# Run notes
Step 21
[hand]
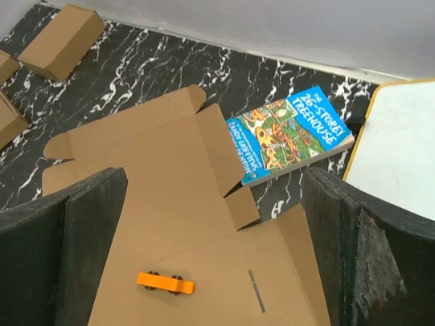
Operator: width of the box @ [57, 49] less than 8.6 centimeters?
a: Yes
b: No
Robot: b
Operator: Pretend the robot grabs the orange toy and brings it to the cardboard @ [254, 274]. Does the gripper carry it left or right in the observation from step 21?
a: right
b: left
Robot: a
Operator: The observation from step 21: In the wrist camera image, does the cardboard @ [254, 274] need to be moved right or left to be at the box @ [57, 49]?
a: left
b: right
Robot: a
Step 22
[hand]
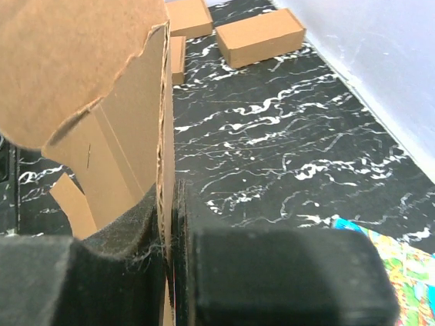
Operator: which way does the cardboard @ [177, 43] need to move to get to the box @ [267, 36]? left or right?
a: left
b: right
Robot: b
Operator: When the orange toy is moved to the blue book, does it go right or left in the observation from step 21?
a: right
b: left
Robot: a
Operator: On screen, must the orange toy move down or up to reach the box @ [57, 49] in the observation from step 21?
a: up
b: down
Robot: a
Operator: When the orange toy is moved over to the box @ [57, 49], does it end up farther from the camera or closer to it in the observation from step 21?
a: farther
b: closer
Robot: a
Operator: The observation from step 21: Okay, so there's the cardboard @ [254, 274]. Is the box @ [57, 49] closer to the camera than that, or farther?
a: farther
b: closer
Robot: a
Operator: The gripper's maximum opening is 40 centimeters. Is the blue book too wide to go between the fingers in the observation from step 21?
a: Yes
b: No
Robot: b
